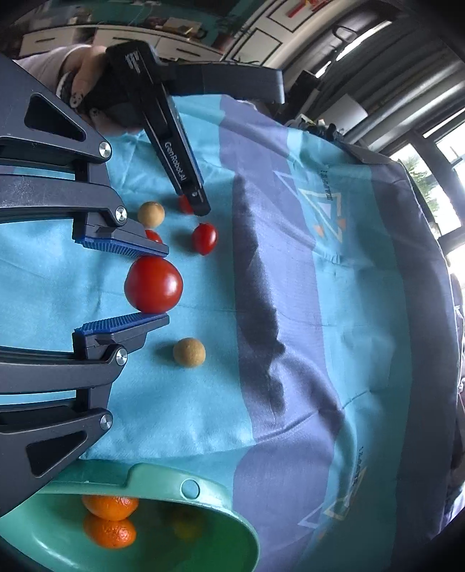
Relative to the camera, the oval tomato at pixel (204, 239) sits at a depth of 0.21m.
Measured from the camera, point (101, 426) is 0.06m away.
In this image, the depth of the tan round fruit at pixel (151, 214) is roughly 0.19m.
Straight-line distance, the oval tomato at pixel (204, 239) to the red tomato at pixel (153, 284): 0.12m.
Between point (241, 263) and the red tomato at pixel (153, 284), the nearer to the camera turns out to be the red tomato at pixel (153, 284).
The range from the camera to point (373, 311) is 0.34m.
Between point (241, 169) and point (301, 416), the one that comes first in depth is point (301, 416).
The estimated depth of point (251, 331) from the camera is 0.20m.
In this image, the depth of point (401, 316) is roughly 0.33m.
